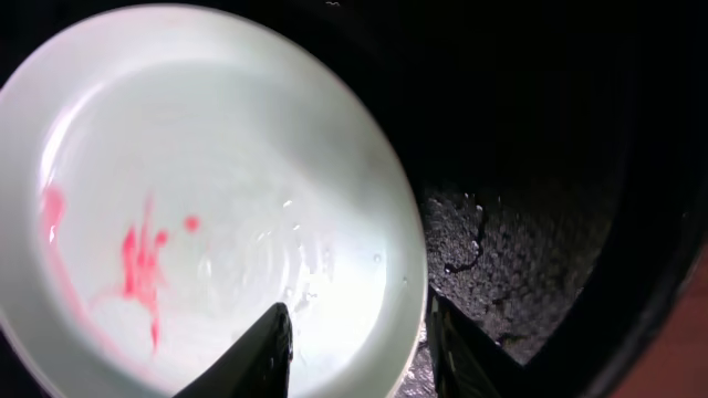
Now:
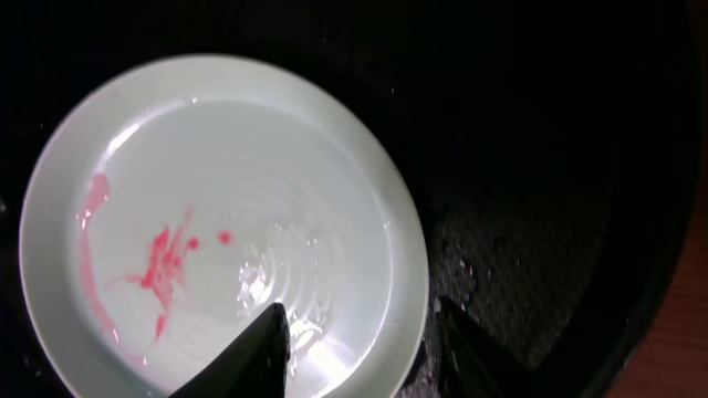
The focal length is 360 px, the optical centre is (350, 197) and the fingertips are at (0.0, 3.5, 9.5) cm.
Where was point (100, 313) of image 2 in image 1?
[94, 333]
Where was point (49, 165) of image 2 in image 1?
out of view
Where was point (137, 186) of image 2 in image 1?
[91, 188]
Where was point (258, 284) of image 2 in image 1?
[239, 268]
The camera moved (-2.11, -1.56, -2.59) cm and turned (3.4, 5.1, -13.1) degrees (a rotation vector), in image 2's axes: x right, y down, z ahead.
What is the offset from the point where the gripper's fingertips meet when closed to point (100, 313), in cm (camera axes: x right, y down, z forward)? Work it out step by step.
Same point in image 1: (94, 333)
Lens distortion: small
With the camera's turn undone = (94, 333) rotated by (-3.4, -5.1, 13.1) degrees = (6, 297)
Shift in x = 6 - 100 = -94 px
Pixels from centre = 6 - 350 = -344 px
Depth = (focal length * move right - pixels from centre * move ahead) / shift = (360 * (-2.11) - (-344) * (-2.59)) / (-94) = (-759.6 - 890.96) / (-94) = -1650.56 / (-94) = 17.6 cm
Right of the camera: about -12.4 cm
Down from the camera: about 5.7 cm
From the fingertips = (right, down, depth) - fingertips = (-12.4, 5.7, 17.6) - (0.0, 3.5, 9.5) = (-12.4, 2.2, 8.1) cm
Between the fingers? no
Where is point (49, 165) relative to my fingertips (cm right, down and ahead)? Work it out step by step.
Same point in image 1: out of view, so can't triangulate
Estimated depth: about 15.8 cm
Right of the camera: about -13.4 cm
Down from the camera: about -1.4 cm
From the fingertips = (right, down, depth) - fingertips = (-13.4, -1.4, 15.8) - (0.0, 3.5, 9.5) = (-13.4, -4.9, 6.3) cm
Between the fingers? no
